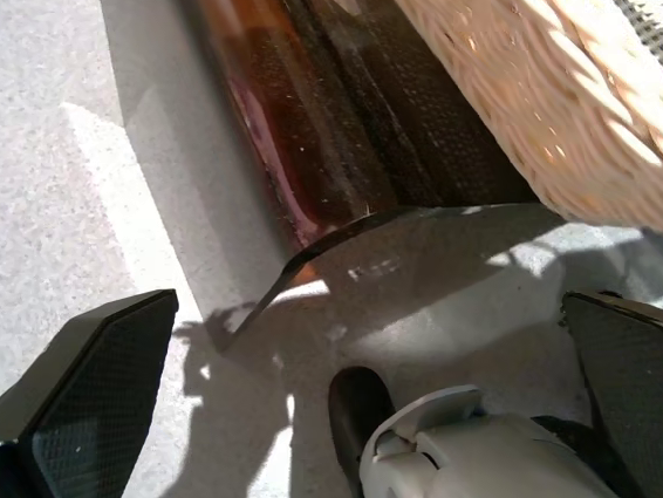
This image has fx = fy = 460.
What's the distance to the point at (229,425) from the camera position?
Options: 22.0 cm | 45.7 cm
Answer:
45.7 cm
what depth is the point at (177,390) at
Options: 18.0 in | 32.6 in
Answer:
18.0 in
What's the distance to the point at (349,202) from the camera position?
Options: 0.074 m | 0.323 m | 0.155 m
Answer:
0.155 m
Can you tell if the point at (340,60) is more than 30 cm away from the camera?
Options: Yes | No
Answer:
No
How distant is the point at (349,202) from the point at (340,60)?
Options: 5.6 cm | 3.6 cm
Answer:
5.6 cm
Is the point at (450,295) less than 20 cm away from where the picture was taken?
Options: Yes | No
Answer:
No
